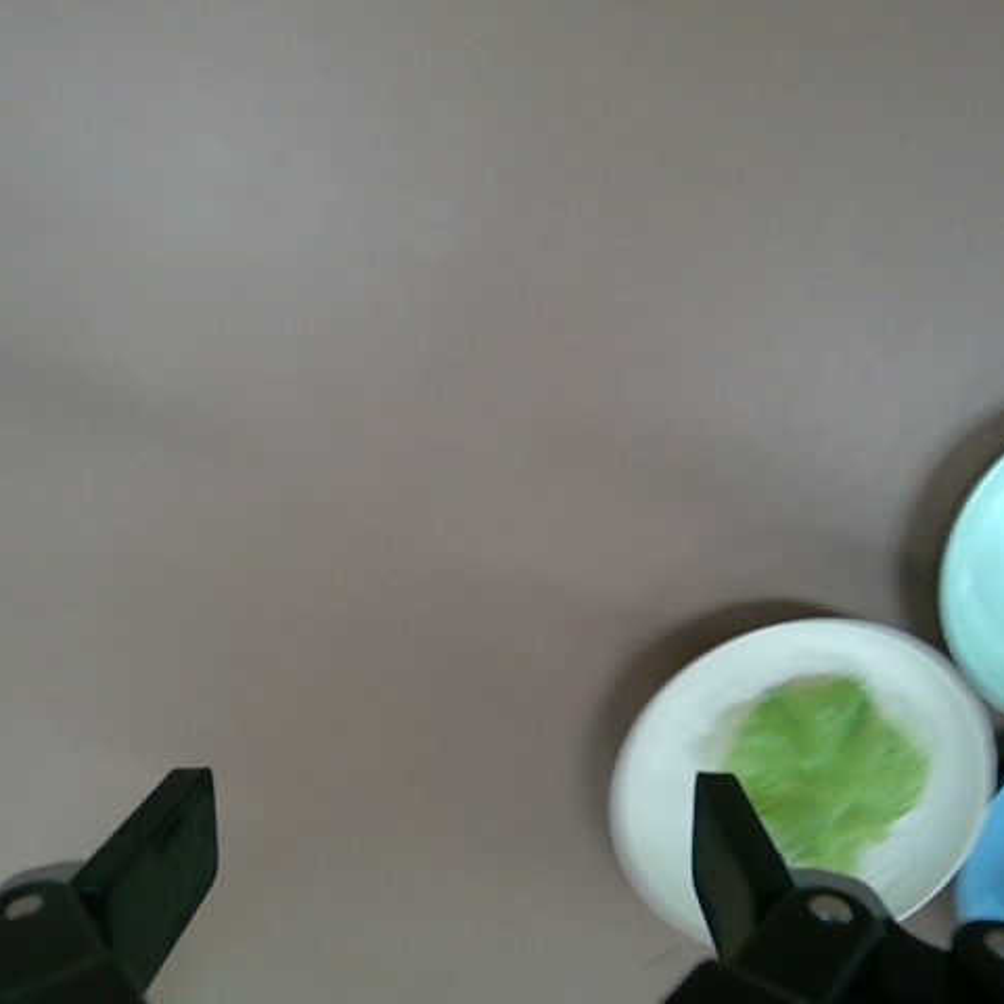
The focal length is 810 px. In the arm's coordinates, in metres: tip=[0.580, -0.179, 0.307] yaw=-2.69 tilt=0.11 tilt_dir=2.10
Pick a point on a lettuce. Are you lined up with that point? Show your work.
Lettuce: pixel (831, 772)
Spot straight below the gripper: (481, 513)
Offset right in the image ≈ 0.205 m
Offset up in the image ≈ -0.158 m
Image right, in the arm's axes = (cos(yaw), sin(yaw)) = (cos(-2.69), sin(-2.69)) = (-0.900, -0.436)
Image up, in the arm's axes = (-sin(yaw), cos(yaw)) = (0.436, -0.900)
Move = offset right · image right + offset up · image up = 0.205 · (-0.900, -0.436) + (-0.158) · (0.436, -0.900) = (-0.253, 0.053) m
New position = tip + move = (0.580, -0.179) + (-0.253, 0.053) = (0.327, -0.126) m
Distance to move = √((-0.253)² + 0.053²) = 0.258 m
Lined up (within 0.02 m)? 0.258 ≥ 0.02, so no
